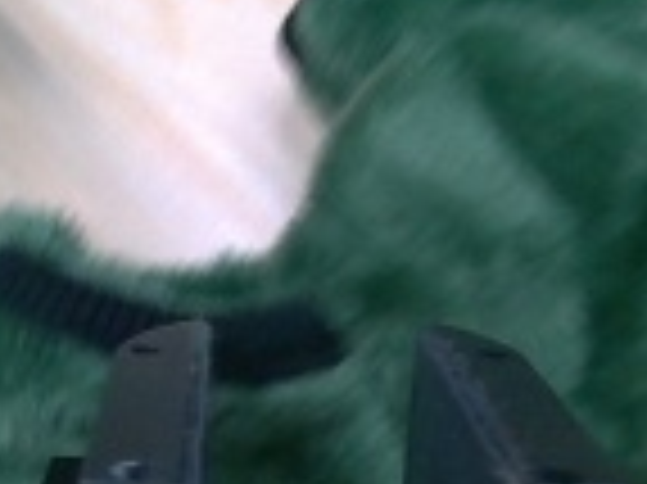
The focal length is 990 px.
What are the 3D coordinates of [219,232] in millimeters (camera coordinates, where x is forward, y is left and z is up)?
(198, 21, 2)

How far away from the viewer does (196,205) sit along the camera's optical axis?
202mm

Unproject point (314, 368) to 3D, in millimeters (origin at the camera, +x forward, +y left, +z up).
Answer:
(107, 1, -14)

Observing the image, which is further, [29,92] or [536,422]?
[29,92]

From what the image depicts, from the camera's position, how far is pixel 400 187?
5.46 inches

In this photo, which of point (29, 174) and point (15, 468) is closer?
point (15, 468)

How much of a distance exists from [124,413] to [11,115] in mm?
154

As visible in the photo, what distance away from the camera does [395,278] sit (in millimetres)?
134

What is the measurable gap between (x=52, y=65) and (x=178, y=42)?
0.030m

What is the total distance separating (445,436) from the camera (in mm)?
87

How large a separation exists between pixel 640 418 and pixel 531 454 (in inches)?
2.58

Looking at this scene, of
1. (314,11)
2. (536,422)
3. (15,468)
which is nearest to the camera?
(536,422)

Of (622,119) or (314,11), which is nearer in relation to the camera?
(622,119)

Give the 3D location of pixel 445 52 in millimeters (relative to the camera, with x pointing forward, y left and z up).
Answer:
(158, -18, 29)

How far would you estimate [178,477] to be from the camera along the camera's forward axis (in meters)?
0.070

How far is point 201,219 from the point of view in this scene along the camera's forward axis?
7.84 inches

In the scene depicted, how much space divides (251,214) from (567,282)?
80mm

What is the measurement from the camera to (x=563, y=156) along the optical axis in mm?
145

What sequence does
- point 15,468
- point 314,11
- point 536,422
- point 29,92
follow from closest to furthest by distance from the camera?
point 536,422 → point 15,468 → point 314,11 → point 29,92

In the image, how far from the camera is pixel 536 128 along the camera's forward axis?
148 mm

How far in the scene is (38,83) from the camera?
22.4 centimetres
